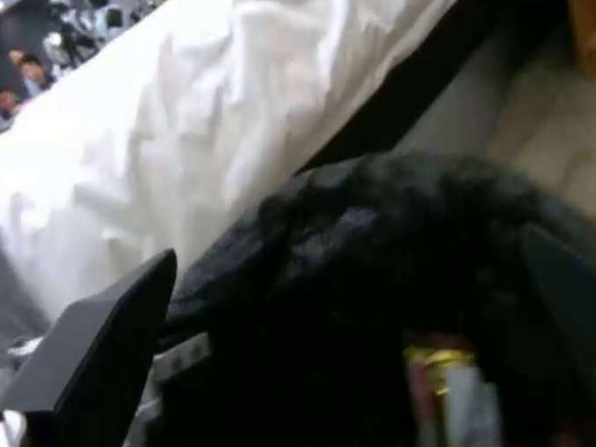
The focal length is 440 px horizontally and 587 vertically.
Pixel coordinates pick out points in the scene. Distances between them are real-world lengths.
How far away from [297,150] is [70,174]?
294mm

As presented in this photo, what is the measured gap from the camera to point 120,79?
0.551m

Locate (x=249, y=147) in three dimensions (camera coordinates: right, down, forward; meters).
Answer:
(-0.065, -0.078, 0.596)

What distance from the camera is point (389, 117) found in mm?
785

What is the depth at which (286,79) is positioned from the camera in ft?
2.020

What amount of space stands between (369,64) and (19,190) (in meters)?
0.490

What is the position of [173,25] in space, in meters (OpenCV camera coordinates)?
(-0.164, -0.197, 0.576)

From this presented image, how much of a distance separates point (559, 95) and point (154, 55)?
0.888m

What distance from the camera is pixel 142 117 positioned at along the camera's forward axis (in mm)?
549

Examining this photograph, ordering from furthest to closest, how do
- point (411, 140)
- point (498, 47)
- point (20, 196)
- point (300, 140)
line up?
point (498, 47) → point (411, 140) → point (300, 140) → point (20, 196)

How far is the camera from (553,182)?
0.804 metres

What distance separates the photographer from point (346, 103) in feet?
2.194

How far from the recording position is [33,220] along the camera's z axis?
506 millimetres

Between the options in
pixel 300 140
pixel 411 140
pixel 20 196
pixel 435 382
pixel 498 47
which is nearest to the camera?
pixel 435 382

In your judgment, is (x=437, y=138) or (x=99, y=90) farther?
(x=437, y=138)

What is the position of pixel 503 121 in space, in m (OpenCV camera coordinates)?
(0.497, -0.185, 1.025)

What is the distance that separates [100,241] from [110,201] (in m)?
0.037

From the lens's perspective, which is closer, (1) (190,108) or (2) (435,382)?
(2) (435,382)

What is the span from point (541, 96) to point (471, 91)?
209mm

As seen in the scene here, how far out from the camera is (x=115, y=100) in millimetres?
544

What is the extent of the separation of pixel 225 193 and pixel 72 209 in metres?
0.181

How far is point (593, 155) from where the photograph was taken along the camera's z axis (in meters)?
0.795

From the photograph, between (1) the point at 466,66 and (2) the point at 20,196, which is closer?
(2) the point at 20,196
